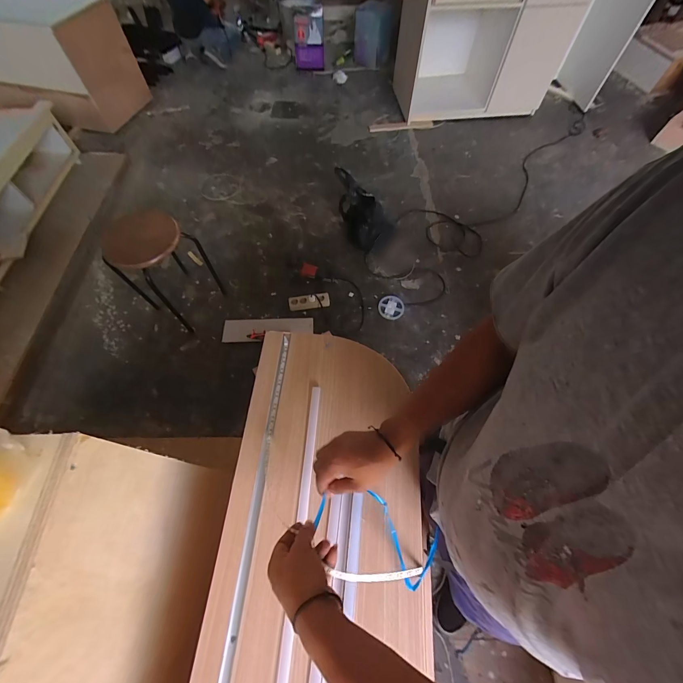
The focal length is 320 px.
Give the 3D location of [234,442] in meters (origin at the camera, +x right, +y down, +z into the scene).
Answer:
(-0.420, 0.396, 1.241)

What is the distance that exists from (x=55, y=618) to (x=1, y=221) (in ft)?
6.950

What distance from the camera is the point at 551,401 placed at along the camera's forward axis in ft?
0.741

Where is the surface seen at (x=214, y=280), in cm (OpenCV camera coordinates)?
(-64.5, -31.1, 160.8)

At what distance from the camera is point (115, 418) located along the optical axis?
1.374 metres

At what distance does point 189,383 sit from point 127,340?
0.431m

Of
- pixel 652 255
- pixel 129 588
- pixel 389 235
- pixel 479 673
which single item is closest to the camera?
pixel 652 255

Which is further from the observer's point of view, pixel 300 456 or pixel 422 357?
pixel 422 357

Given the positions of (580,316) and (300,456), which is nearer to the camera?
(580,316)

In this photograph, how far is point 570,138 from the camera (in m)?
2.112

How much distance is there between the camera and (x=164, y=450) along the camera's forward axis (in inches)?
46.73

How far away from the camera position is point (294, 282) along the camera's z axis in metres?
1.604

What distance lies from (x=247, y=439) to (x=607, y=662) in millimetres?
528

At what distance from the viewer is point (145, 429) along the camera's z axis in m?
1.295

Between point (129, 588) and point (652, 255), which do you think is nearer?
point (652, 255)

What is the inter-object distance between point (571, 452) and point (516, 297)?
0.192 m

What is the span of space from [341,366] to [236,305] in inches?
44.10

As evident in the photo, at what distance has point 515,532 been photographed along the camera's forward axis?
0.878 ft

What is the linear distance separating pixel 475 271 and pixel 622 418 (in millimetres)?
1586

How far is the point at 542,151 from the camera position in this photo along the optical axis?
2.043 meters

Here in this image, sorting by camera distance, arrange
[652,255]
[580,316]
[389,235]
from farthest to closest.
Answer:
[389,235]
[580,316]
[652,255]

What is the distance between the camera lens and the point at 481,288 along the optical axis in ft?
5.100

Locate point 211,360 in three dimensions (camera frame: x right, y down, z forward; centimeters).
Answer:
(-57.2, 8.3, 140.0)
